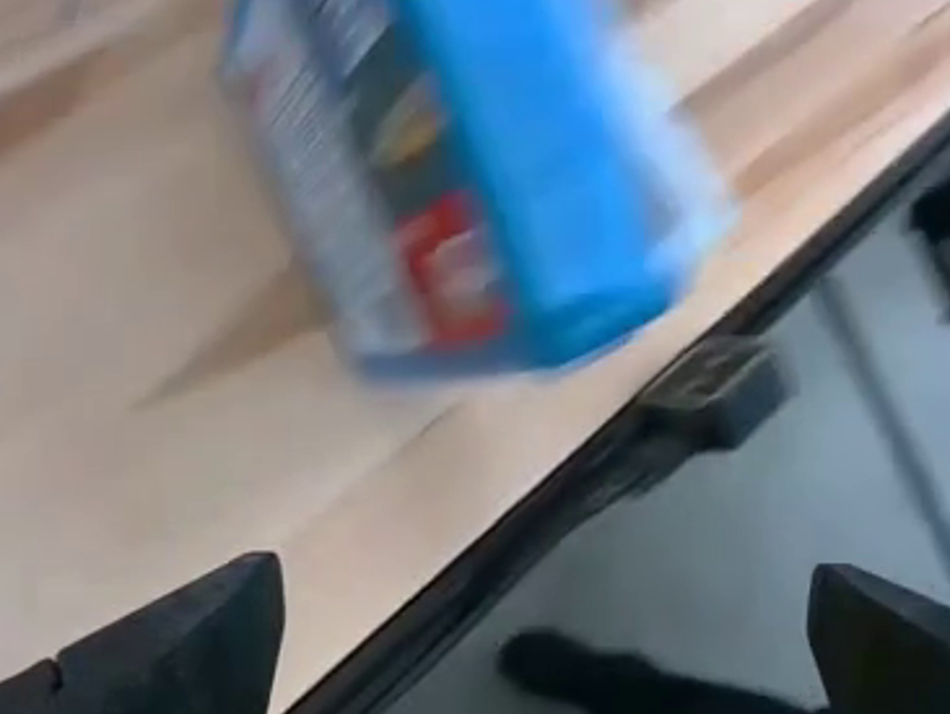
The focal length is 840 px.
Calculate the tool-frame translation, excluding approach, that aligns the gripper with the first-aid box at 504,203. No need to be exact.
1 cm left, 4 cm up
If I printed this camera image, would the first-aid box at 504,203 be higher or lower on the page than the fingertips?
higher
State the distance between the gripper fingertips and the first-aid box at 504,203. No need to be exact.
10 cm
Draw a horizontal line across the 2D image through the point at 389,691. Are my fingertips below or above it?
above
